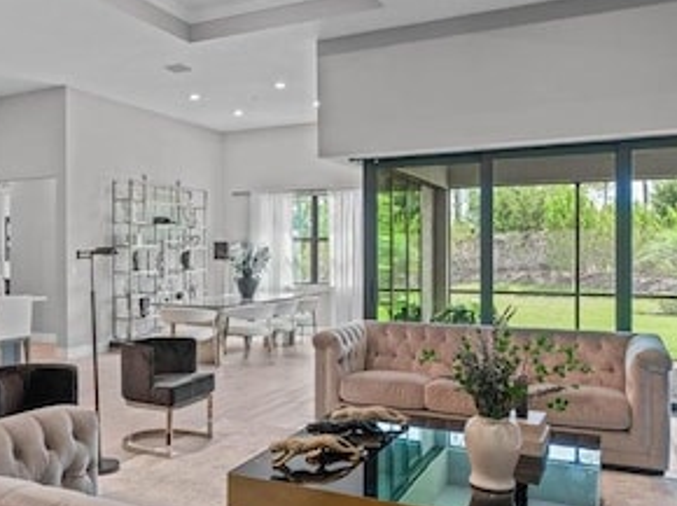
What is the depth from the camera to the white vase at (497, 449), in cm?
281.4
